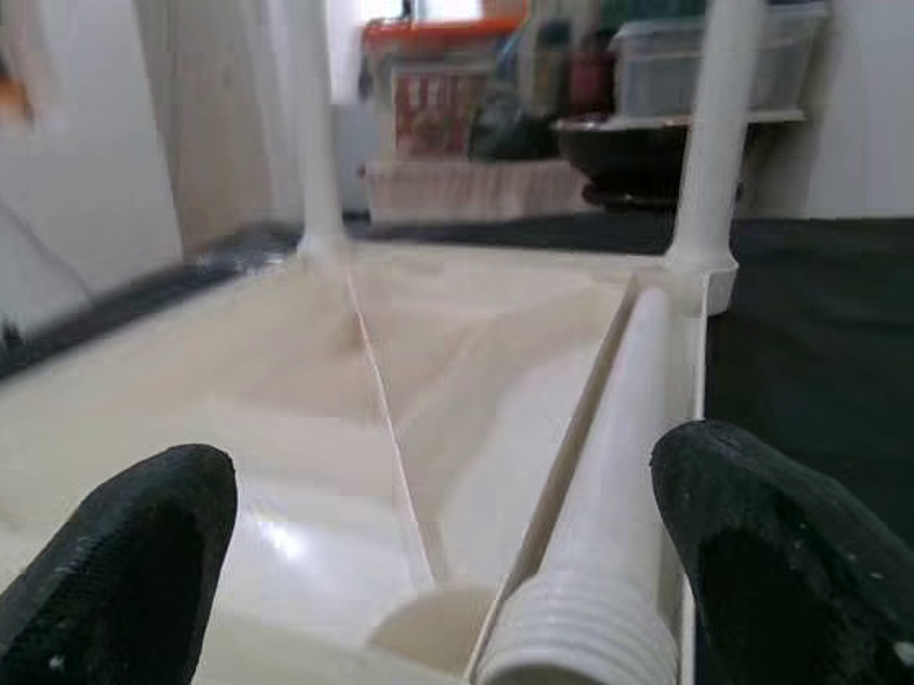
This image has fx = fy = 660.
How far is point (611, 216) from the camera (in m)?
0.776
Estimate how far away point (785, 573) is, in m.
0.072
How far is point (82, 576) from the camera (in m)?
0.065
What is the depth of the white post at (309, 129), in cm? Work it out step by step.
Real size ≈ 3.5 cm
Endpoints: (291, 131), (332, 128)
Size in the image = √((332 - 291)² + (131 - 128)²) = 41 px
Distance from the camera = focal length × real size / size in the image = 660 × 3.5 / 41 = 56.3 cm
